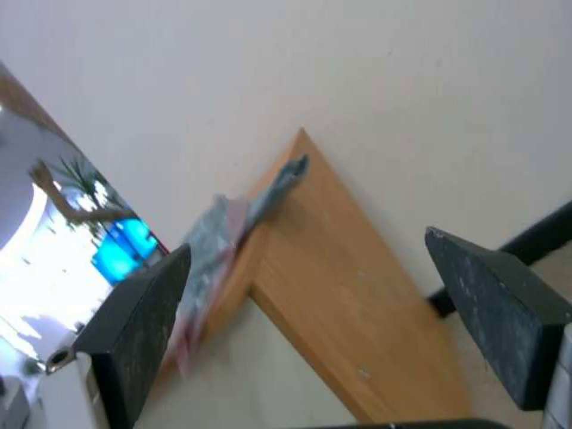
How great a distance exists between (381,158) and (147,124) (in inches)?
18.91

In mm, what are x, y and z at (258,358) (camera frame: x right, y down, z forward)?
(-27, 103, 284)

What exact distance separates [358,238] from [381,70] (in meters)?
0.220

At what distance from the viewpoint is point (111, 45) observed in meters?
0.565

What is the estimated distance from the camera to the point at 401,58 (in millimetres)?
485

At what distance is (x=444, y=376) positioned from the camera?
476 millimetres

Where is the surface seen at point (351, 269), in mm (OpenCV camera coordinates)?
(89, 54, 402)

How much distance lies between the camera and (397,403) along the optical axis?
0.326m

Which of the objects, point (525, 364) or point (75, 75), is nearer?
point (525, 364)

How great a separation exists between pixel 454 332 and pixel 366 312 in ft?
1.154

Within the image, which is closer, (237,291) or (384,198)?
(237,291)

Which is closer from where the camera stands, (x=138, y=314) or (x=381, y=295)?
(x=138, y=314)

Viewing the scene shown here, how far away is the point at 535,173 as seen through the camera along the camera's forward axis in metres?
0.520

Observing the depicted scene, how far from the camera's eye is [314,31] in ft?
1.614

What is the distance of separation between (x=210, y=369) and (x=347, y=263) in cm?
20.3

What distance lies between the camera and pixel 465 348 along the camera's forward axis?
0.569 metres

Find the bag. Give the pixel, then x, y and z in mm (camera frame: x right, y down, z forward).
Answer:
[214, 249], at (-71, 25, 288)

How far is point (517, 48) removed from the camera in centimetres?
45.5
